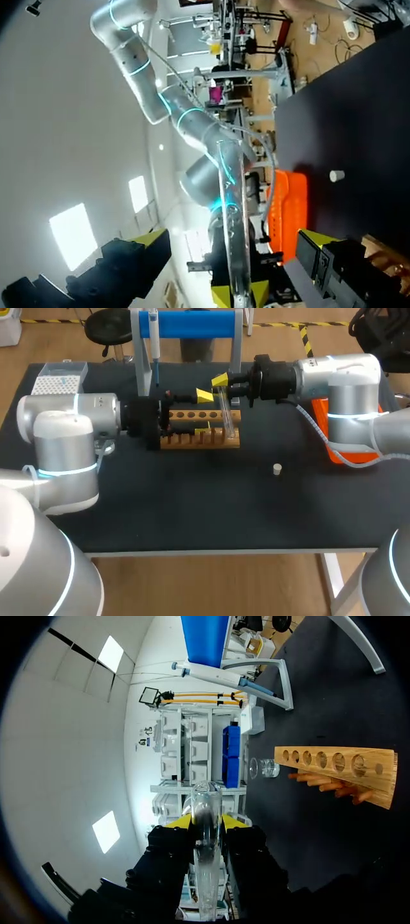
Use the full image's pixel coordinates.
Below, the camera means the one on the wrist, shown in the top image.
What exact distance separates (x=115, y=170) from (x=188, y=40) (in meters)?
5.091

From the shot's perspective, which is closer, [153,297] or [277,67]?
[277,67]

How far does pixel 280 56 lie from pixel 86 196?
3.007 meters

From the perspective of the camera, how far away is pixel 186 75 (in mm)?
5402

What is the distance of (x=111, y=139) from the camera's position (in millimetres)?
2495

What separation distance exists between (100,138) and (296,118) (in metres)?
2.506

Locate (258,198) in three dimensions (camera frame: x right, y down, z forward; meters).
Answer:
(0.796, 0.674, 2.478)

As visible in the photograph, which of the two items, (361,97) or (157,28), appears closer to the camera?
(361,97)

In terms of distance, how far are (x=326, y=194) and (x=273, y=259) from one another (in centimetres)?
23.0

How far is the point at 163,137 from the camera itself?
4.762 meters

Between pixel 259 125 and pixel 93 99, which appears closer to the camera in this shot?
pixel 93 99

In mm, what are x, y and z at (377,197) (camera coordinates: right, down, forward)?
(260, 62, 159)

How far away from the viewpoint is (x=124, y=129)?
9.470 ft

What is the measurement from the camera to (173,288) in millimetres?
3337

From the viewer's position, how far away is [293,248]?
404 millimetres

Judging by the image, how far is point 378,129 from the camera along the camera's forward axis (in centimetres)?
15.7

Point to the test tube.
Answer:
(236, 210)

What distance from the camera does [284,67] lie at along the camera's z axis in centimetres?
183.9
